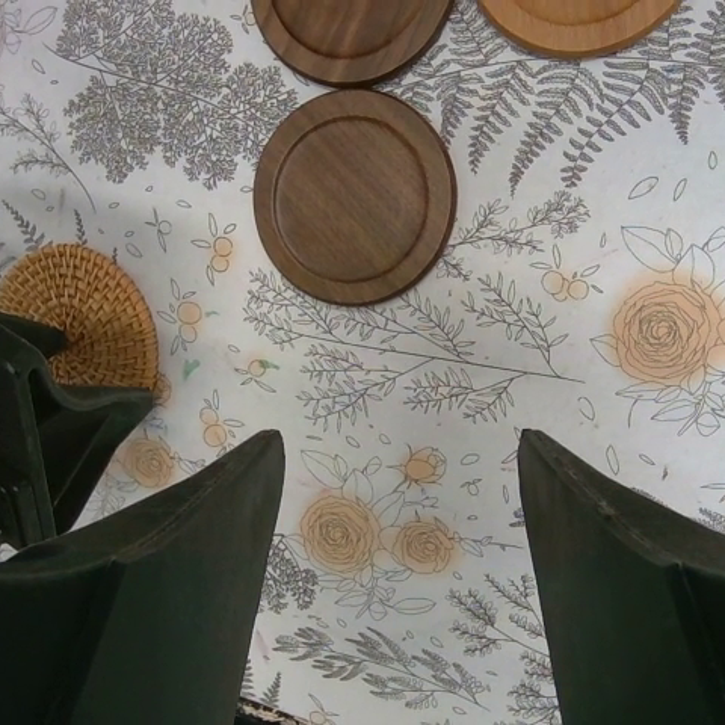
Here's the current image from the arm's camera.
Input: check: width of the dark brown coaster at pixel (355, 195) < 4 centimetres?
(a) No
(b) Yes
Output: a
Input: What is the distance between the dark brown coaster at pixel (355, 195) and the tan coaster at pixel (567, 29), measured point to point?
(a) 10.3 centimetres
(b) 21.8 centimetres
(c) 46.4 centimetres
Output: a
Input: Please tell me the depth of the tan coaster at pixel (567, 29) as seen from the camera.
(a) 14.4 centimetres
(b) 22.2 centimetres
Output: b
